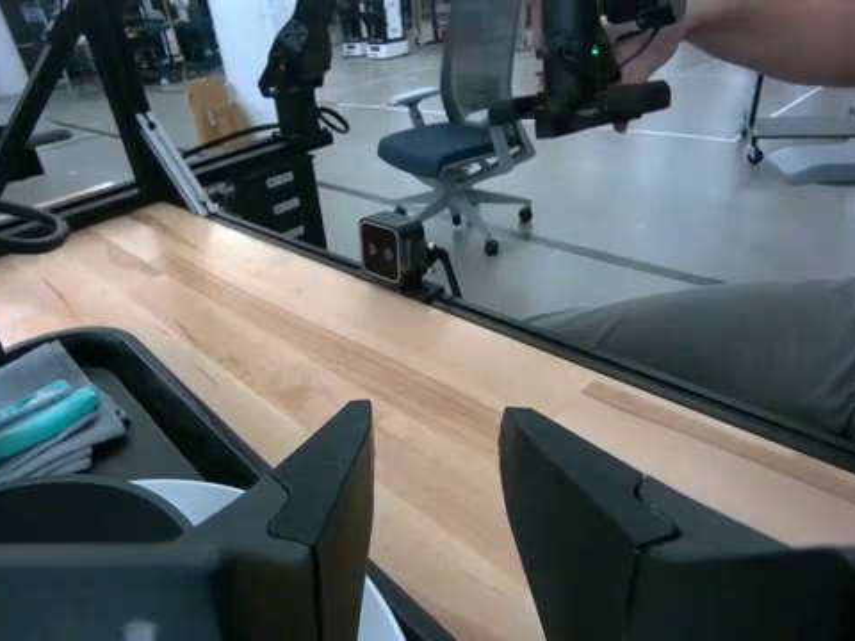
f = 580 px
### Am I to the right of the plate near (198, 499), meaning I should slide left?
Yes

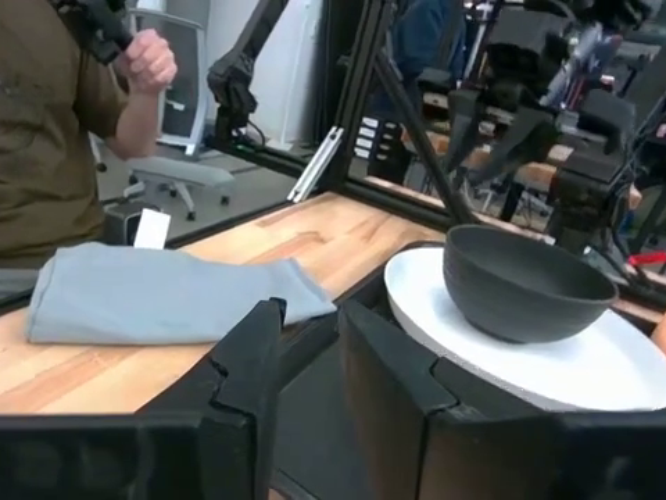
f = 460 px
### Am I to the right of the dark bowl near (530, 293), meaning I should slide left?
No

